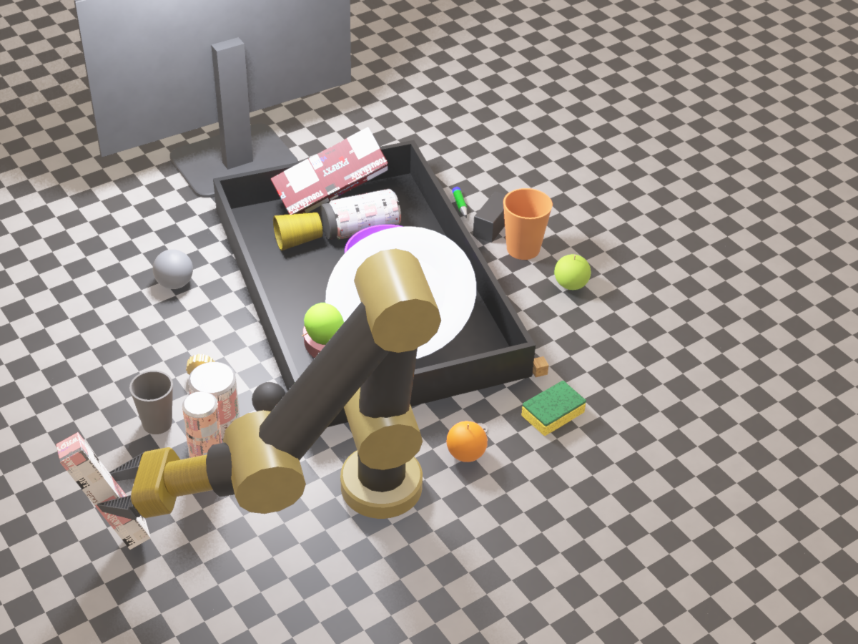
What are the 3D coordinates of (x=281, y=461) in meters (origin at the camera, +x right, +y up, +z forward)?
(-0.198, -0.188, 1.819)

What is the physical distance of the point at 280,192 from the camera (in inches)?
98.42

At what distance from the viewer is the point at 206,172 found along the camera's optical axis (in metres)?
2.657

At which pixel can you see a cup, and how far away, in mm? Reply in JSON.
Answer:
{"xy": [296, 229], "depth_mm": 2471}

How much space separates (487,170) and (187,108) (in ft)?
1.968

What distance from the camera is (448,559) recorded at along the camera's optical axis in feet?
6.608

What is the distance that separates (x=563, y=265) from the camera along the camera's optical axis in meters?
2.421

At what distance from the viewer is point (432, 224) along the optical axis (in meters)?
2.574

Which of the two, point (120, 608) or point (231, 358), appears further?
point (231, 358)

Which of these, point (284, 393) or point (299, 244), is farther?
point (299, 244)

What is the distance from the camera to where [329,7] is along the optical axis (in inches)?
101.77

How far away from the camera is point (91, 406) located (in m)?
2.215

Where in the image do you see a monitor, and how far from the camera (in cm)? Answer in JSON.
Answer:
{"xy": [208, 74], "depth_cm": 253.5}

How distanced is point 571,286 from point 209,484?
835 mm

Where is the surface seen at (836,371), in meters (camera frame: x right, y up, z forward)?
(0.699, -0.085, 2.324)

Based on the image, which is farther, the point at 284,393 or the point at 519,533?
the point at 284,393

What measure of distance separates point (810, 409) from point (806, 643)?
18.27 inches

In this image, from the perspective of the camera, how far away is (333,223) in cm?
248.3

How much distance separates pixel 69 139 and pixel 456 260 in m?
0.907
